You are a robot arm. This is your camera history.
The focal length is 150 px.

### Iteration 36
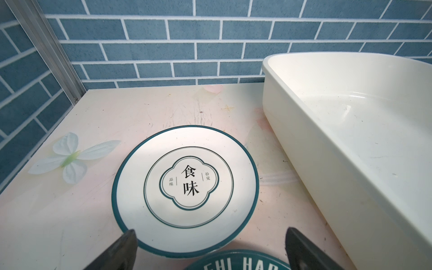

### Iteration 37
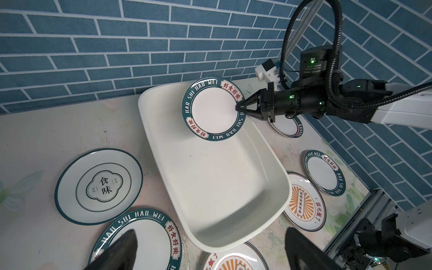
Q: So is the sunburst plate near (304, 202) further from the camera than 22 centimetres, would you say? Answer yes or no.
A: Yes.
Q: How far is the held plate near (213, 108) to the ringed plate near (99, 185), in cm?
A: 34.4
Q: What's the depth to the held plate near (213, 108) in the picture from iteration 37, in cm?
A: 41.9
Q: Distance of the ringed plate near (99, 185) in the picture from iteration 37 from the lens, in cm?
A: 37.8
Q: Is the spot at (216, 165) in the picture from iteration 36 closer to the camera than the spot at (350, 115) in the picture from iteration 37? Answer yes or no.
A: Yes.
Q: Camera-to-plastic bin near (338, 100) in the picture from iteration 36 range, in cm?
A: 34.1
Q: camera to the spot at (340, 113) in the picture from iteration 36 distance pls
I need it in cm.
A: 31.1
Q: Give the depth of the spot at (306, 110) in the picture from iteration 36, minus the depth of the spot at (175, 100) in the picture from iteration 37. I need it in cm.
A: -37.1
